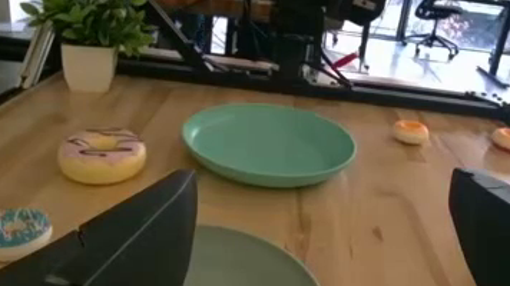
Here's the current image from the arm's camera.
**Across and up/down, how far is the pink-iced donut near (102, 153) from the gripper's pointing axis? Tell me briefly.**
Move the gripper 18.7cm to the left and 13.2cm down.

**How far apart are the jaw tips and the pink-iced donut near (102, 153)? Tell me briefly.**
The gap is 37.7cm.

